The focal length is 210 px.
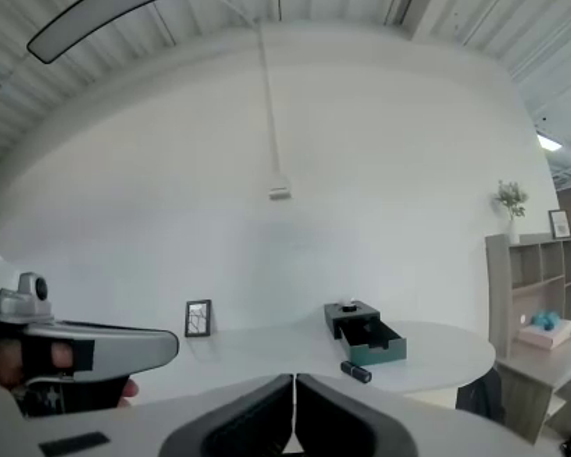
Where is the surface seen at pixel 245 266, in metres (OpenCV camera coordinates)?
(-0.162, 0.152, 0.834)

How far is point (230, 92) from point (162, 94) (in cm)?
43.3

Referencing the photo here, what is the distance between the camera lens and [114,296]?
2.767 feet

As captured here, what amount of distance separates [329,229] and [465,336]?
0.598 metres

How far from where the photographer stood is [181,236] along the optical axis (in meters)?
0.877

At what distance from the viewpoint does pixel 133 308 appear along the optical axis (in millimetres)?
826

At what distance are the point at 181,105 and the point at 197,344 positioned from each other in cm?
116.0

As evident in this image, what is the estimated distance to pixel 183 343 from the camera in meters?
0.654

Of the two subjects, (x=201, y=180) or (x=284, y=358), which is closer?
(x=284, y=358)

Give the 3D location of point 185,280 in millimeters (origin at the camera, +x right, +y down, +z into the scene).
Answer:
(-431, 213, 838)

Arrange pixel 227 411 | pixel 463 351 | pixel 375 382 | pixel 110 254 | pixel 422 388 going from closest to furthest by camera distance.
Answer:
1. pixel 227 411
2. pixel 422 388
3. pixel 375 382
4. pixel 463 351
5. pixel 110 254

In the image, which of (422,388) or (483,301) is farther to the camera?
(483,301)

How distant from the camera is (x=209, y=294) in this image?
2.692 feet

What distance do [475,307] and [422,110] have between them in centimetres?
101.2

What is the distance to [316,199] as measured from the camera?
87.0 cm

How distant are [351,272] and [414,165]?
0.580 metres

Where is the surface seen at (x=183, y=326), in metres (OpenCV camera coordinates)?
(-0.452, 0.412, 0.798)

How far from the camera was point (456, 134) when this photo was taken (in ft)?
2.980

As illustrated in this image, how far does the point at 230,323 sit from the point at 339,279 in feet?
1.586

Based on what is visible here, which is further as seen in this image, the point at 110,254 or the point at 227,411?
the point at 110,254

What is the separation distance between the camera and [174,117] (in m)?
1.007

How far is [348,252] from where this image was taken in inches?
32.36

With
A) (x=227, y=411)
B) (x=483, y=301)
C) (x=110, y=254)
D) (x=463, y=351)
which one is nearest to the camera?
(x=227, y=411)
